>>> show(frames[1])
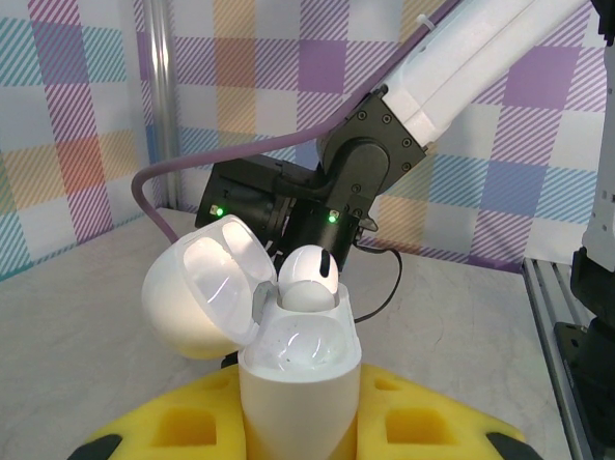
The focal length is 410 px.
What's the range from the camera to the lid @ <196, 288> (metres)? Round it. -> That's 0.06m.
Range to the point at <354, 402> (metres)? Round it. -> About 0.06m from the camera.
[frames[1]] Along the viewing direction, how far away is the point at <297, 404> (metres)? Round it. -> I'd estimate 0.06m.
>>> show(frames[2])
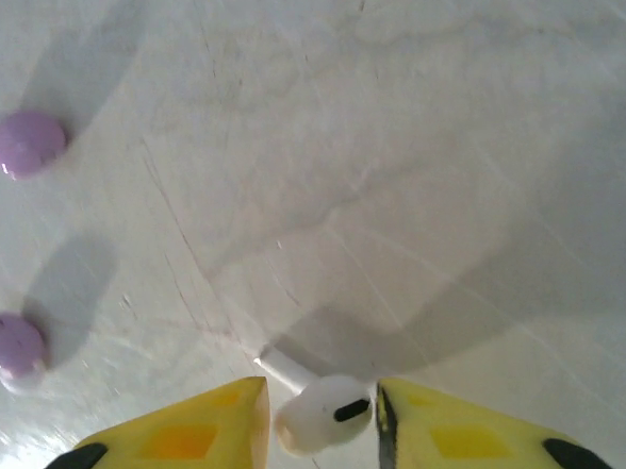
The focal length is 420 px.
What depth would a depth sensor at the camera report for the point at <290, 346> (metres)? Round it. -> The point at <290, 346> sits about 0.11m away.
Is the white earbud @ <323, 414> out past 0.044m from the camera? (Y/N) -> Y
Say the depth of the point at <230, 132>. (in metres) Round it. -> The depth is 0.11m.
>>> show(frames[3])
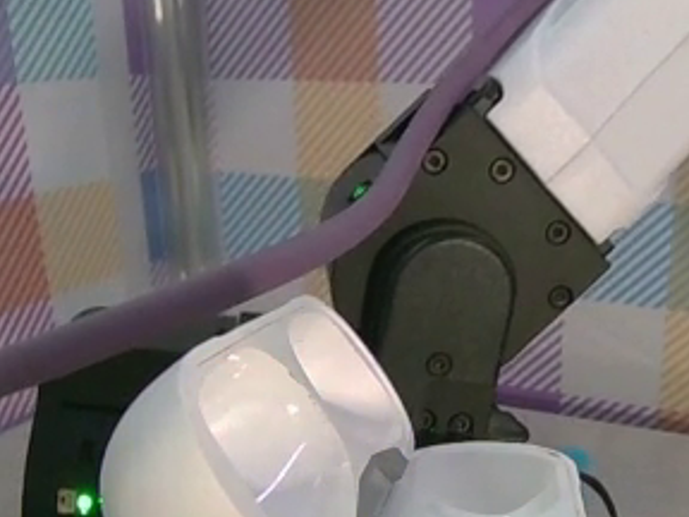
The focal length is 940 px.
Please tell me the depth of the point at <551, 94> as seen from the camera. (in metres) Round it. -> Estimated at 0.23m.
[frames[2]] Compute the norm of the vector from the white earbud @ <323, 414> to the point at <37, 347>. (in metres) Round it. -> About 0.10m apart.
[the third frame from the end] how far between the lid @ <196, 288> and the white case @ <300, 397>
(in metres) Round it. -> 0.02m or so.
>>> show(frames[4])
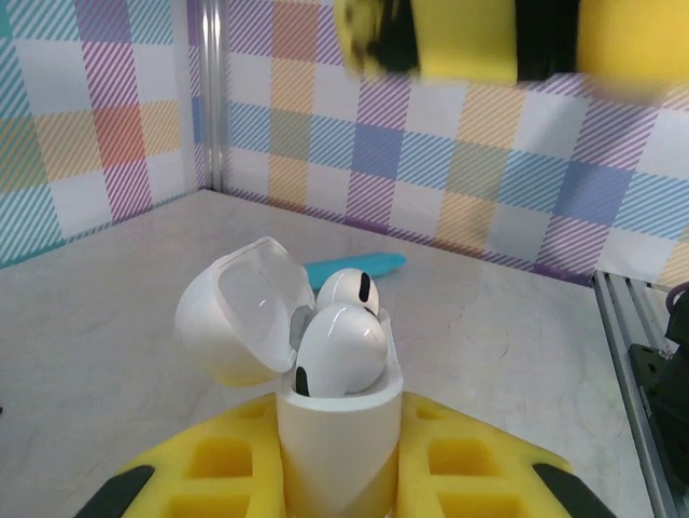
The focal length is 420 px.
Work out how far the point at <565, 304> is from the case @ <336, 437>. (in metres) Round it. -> approx 0.60m
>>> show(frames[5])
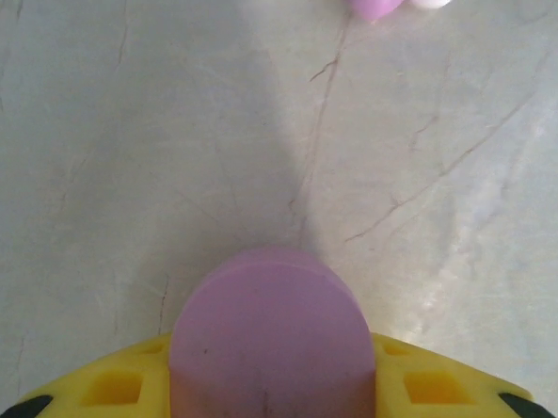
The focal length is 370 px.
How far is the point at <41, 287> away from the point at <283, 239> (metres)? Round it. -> Looks like 0.07m.
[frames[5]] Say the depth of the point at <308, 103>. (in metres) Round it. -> The camera is 0.09m from the point at <308, 103>.
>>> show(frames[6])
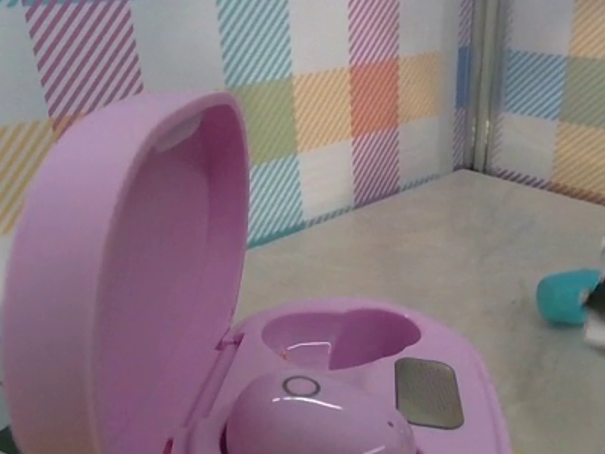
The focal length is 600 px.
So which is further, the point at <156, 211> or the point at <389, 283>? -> The point at <389, 283> is farther.
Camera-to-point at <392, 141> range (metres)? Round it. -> I'd say 0.81m.
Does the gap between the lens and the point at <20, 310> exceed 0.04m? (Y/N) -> Y
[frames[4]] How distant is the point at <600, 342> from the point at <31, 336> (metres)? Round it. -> Somewhere around 0.63m.
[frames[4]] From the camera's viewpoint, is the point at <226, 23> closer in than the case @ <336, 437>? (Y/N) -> N
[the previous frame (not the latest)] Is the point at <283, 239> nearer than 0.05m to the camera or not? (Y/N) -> N
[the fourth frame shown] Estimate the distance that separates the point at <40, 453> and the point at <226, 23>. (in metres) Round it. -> approx 0.73m
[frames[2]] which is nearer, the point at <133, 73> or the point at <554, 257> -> That's the point at <554, 257>.
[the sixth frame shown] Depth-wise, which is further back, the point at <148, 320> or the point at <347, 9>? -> The point at <347, 9> sits farther back.
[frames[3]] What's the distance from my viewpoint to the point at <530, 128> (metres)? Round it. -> I'd say 0.23m.
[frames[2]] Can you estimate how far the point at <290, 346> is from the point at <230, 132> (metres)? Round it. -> Close to 0.06m.
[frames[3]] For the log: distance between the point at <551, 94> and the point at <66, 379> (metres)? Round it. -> 0.14m
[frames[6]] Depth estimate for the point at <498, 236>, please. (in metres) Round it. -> It's roughly 0.65m from the lens.
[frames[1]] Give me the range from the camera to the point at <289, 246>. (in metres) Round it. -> About 0.32m from the camera.
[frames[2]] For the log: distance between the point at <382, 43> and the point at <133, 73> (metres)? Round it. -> They're about 0.07m apart.
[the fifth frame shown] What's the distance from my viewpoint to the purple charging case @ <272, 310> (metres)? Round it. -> The camera is 0.07m from the purple charging case @ <272, 310>.
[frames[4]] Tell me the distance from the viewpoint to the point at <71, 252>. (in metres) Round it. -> Estimated at 0.57m.
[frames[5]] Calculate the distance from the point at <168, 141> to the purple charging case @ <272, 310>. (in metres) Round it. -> Approximately 0.05m.
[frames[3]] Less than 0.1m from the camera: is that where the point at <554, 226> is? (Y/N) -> N
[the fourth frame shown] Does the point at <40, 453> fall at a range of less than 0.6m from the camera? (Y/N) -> Y
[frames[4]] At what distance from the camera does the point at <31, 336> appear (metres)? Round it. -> Its depth is about 0.42m.
